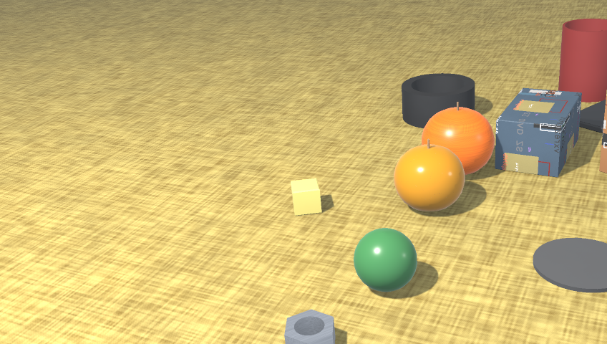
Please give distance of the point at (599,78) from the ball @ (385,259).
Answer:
56.6 centimeters
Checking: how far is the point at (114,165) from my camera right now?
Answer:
95.9 centimeters
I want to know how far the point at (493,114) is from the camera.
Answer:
100.2 centimeters
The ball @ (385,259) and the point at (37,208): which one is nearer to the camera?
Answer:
the ball @ (385,259)
